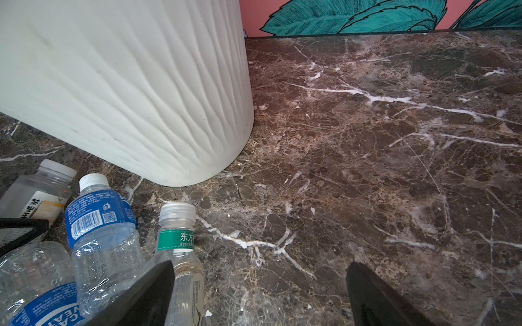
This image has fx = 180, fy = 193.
Q: Looking down the gripper's axis, how far ahead of the tips is the white-capped bottle near (100, 220)?
A) 16.9 centimetres
B) 9.8 centimetres
C) 5.7 centimetres
D) 29.3 centimetres
A: B
Q: In this picture, the white-capped bottle near (100, 220) is left of the gripper or right?
A) right
B) left
A: B
